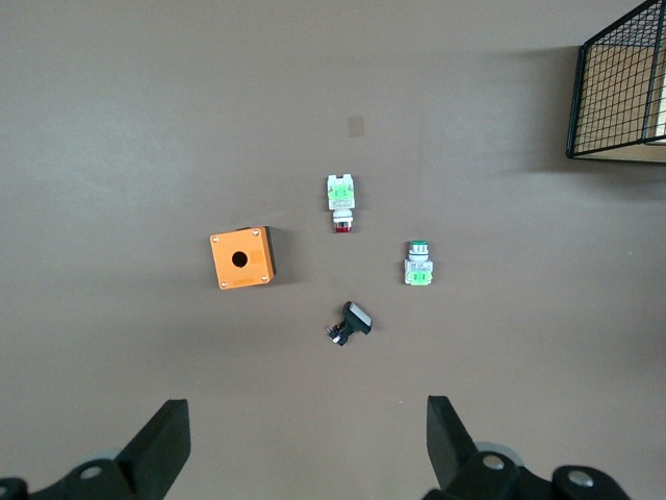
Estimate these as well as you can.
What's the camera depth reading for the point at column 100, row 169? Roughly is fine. 60 centimeters
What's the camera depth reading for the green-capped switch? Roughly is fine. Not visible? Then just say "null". 59 centimeters
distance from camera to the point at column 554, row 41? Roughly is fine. 57 centimeters
